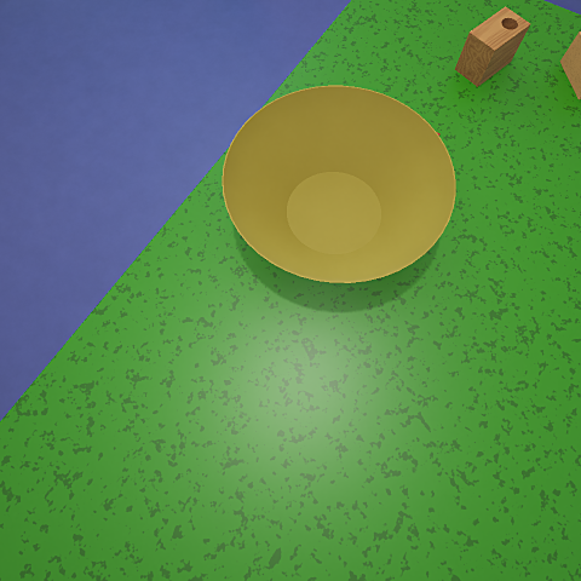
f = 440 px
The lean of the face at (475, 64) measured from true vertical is 0°.
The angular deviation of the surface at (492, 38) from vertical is 89°.
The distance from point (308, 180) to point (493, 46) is 11 inches.
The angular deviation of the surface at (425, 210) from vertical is 41°.
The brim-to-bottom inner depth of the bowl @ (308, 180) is 3 inches.
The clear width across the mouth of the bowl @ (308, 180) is 9 inches.
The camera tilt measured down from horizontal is 69°.
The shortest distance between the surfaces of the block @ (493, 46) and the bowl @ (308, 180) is 6 inches.
